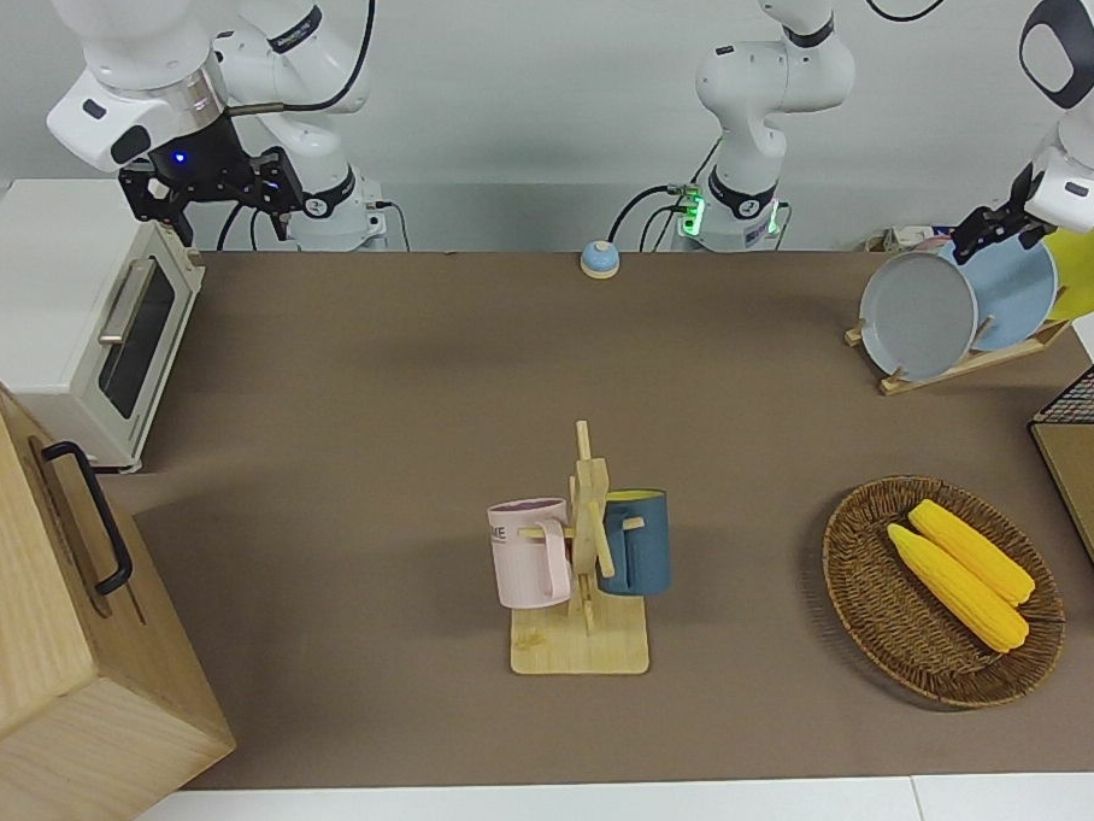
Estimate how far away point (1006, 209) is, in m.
0.85
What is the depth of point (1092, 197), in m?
0.74
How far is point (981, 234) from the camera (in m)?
0.86
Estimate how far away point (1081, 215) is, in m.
0.74
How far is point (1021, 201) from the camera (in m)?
0.83
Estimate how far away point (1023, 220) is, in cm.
86.0
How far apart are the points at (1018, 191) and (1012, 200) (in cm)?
1.3
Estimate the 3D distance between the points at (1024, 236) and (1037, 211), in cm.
21.4
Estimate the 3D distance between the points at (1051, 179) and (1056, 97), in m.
0.08
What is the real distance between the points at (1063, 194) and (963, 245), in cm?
14.3
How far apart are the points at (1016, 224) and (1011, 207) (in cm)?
3.1
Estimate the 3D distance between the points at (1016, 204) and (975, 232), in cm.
4.9
